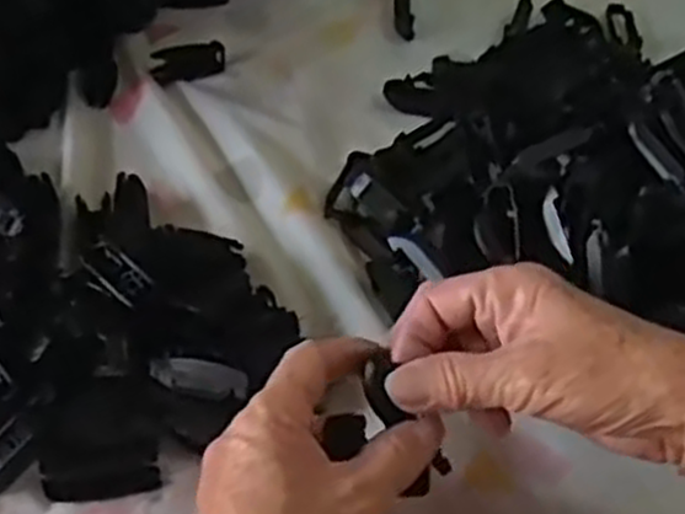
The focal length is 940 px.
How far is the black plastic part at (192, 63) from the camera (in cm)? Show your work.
Endpoints: (149, 70), (225, 55)
Actual size ≈ 5.0 cm
Size in pixels = √((225 − 149)² + (70 − 55)²) = 77 px
Distance from the camera = focal length × actual size / size in pixels = 940 × 5.0 / 77 = 61.0 cm
